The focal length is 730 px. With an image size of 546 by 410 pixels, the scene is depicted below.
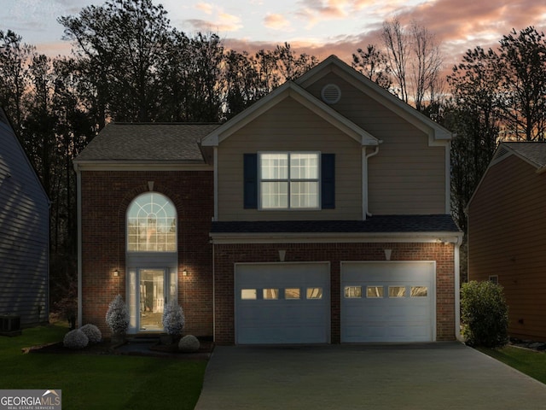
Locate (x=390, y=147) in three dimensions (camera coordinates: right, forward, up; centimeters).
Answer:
(363, 2250, 178)

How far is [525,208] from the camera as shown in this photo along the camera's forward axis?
2472 cm

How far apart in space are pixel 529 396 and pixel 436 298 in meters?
7.94

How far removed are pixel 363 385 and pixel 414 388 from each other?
987 mm

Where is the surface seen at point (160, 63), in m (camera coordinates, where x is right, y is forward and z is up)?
(-6.45, 41.78, 8.12)

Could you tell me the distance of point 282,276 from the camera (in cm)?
2109

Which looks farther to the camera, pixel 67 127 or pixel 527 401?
pixel 67 127

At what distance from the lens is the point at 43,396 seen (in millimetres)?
12898

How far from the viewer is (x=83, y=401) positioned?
1273 cm

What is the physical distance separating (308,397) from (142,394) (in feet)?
10.0

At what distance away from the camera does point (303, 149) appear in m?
21.6

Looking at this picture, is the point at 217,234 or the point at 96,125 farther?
the point at 96,125

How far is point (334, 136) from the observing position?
70.9 ft

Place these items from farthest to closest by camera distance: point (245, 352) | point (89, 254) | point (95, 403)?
point (89, 254) > point (245, 352) > point (95, 403)

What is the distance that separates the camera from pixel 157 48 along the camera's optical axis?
4159cm

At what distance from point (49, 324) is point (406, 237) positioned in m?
17.6

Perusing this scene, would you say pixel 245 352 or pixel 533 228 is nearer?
pixel 245 352

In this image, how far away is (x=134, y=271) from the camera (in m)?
23.2

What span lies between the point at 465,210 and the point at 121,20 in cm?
2192

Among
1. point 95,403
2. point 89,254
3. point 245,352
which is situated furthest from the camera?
point 89,254

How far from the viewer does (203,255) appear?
2327 centimetres

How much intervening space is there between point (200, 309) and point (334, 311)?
4.60m

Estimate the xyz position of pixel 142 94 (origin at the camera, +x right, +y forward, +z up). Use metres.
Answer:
(-7.43, 41.19, 6.27)
